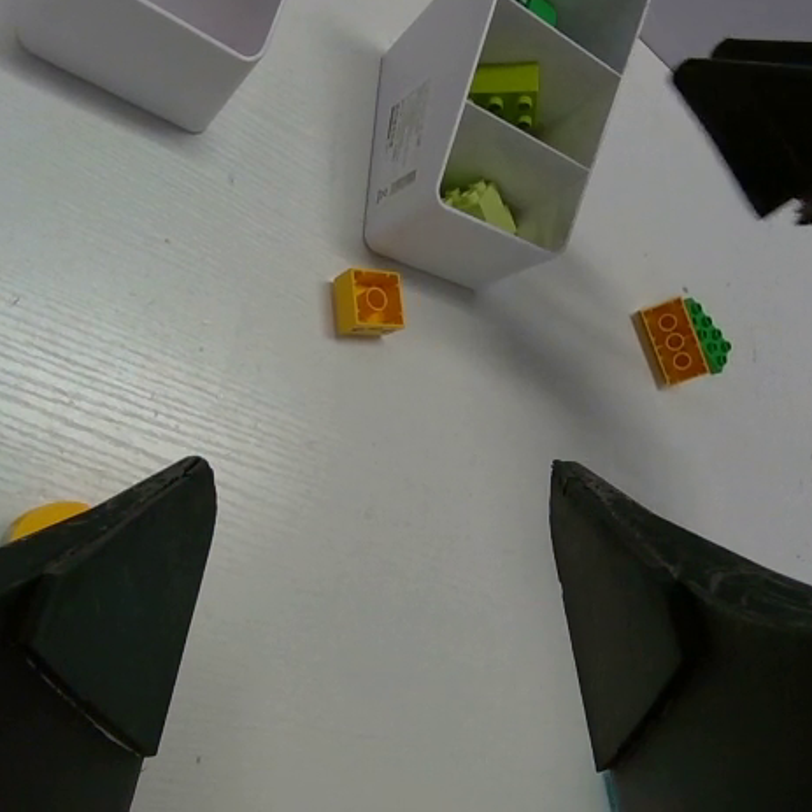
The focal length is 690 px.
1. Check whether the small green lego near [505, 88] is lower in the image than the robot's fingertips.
nope
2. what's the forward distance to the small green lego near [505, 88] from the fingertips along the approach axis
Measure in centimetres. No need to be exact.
approx. 29 centimetres
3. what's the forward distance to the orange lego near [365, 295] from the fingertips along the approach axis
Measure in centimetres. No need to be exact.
approx. 20 centimetres
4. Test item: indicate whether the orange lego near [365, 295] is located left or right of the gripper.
left
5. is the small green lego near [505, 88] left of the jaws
nope
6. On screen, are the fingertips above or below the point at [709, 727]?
above
